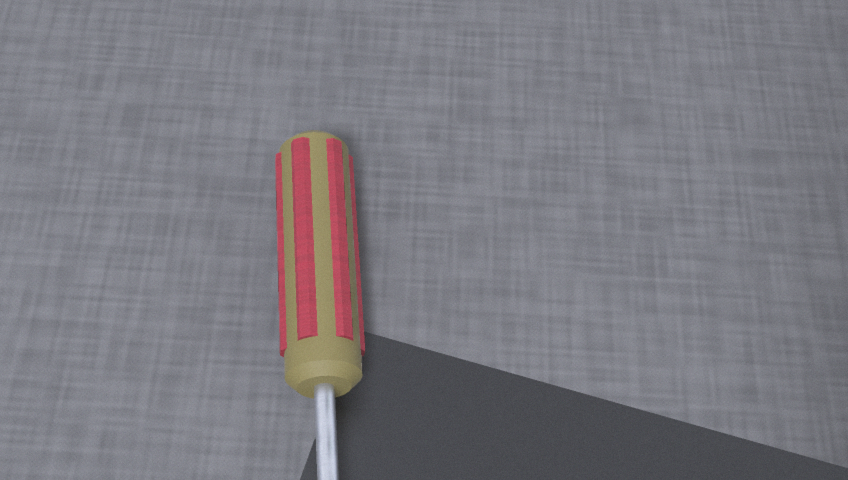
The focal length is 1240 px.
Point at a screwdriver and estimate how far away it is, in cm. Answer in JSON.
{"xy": [319, 279], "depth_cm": 33.0}
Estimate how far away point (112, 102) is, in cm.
38.4
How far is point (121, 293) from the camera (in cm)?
34.9
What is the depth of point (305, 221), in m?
0.339
